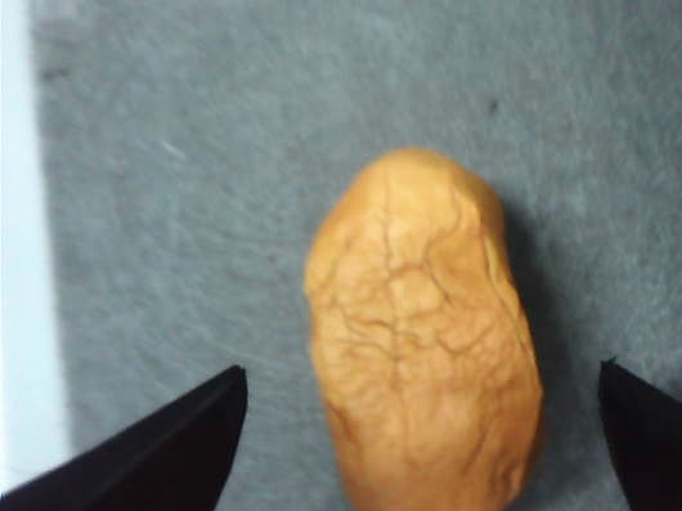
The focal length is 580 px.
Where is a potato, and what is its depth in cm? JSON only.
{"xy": [418, 349], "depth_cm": 11.8}
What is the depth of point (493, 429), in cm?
11.3
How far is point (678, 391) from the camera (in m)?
0.154
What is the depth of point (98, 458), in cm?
8.5
